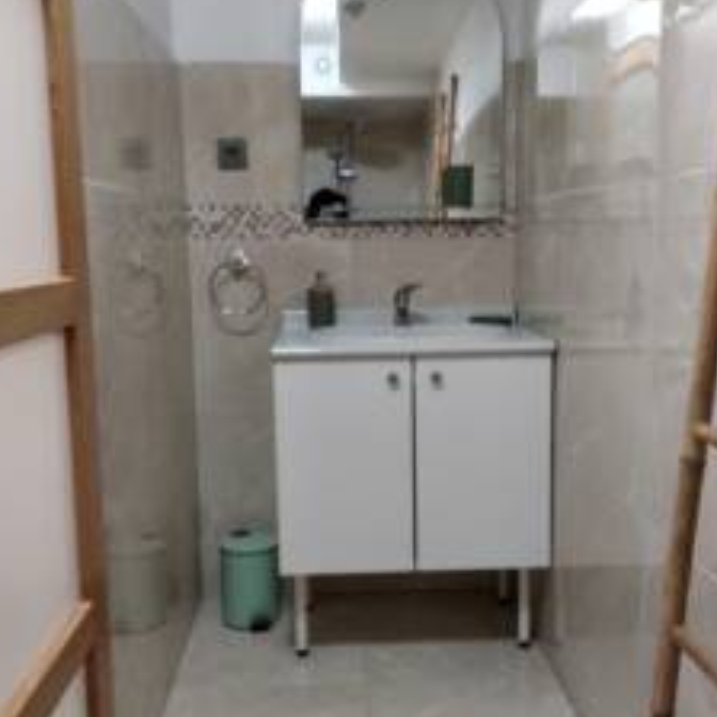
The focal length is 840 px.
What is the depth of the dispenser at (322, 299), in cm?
237.5
